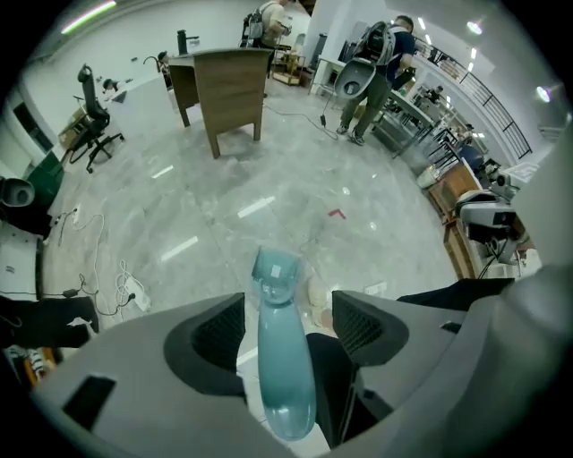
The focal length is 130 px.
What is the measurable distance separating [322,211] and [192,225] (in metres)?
0.830

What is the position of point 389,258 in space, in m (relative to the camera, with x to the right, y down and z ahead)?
(0.797, 0.228, 0.892)

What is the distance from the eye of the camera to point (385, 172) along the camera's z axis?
1.306m

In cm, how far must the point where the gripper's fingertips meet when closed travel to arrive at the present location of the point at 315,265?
69.1

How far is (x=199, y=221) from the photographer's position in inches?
28.34

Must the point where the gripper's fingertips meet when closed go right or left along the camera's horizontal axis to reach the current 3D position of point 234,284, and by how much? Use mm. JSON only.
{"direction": "left", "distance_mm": 283}

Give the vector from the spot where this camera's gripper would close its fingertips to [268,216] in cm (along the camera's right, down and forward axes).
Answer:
(-12.4, -13.2, 70.6)

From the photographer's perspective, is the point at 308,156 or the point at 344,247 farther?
the point at 308,156

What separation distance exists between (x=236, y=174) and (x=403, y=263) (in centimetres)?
147.8

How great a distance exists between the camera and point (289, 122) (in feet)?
4.132

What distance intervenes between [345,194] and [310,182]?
0.300 metres

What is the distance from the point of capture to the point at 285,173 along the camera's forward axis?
96.6 centimetres

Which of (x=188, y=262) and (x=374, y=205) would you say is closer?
(x=188, y=262)

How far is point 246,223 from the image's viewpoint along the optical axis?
0.775m

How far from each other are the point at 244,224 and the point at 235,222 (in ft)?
0.184

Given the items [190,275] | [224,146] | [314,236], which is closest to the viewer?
[190,275]

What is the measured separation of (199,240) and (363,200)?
1.220m

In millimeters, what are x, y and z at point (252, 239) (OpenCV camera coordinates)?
(-198, 59, 748)

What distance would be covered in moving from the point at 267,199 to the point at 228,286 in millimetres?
568

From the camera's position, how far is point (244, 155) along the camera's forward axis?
0.961 m

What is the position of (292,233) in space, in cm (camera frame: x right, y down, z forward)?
(3.1, 2.5, 80.7)

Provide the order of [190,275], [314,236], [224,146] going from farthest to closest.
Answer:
[224,146]
[314,236]
[190,275]

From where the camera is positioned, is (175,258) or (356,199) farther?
(356,199)

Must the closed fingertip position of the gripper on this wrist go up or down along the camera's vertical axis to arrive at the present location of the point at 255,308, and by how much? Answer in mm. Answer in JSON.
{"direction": "down", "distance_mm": 353}

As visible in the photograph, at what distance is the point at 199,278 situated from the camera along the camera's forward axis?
0.617m

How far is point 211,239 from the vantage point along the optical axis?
2.303ft

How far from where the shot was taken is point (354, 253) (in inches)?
33.10
